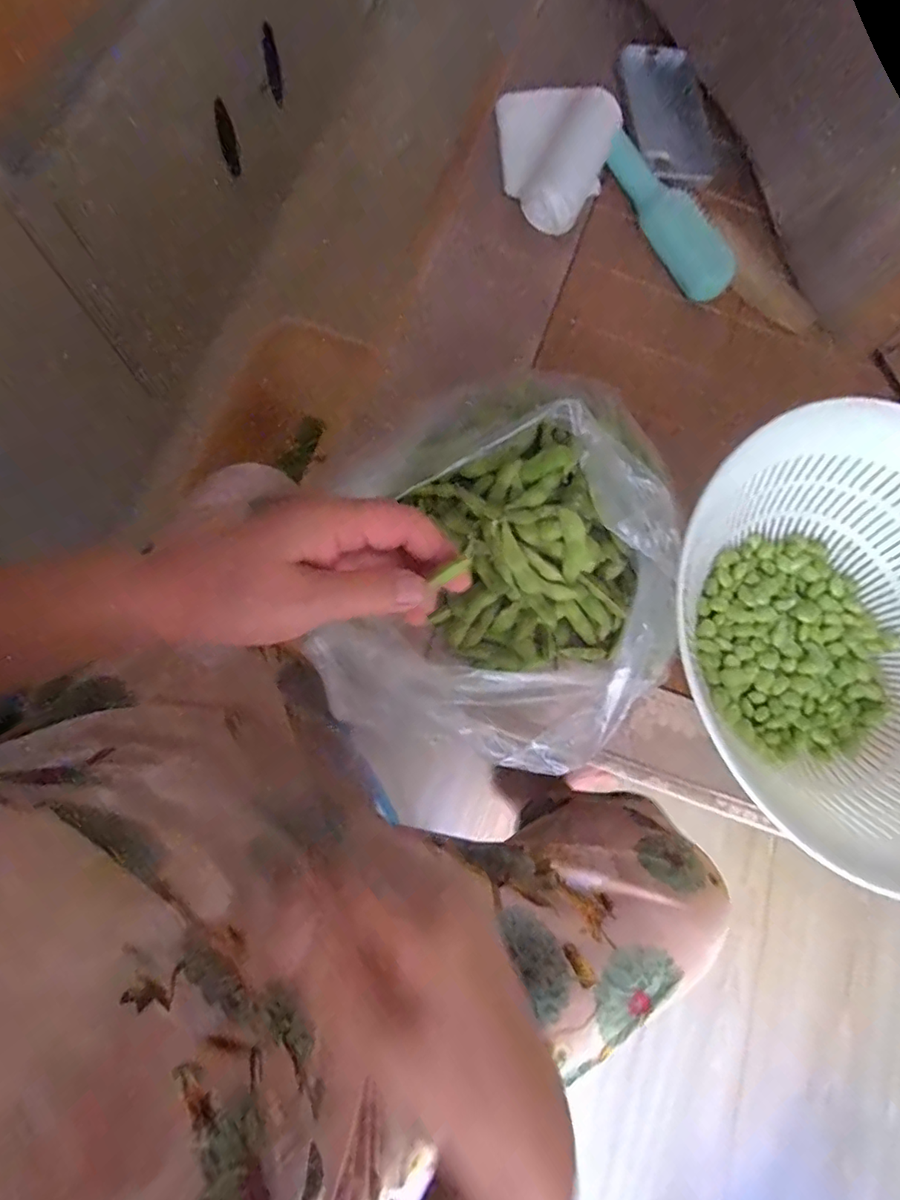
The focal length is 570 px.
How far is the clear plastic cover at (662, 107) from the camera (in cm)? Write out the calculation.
Edges: (648, 45), (689, 189)
Physical span ≈ 14.0 cm
Apparent span = √((689 − 648)² + (189 − 45)²) = 150 px
Distance from the camera = focal length × physical span ÷ apparent span = 570 × 14.0 ÷ 150 = 53.2 cm
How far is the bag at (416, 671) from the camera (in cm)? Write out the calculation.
Edges: (497, 381), (497, 842)
Physical span ≈ 29.3 cm
Apparent span = 842 − 381 = 461 px
Distance from the camera = focal length × physical span ÷ apparent span = 570 × 29.3 ÷ 461 = 36.2 cm
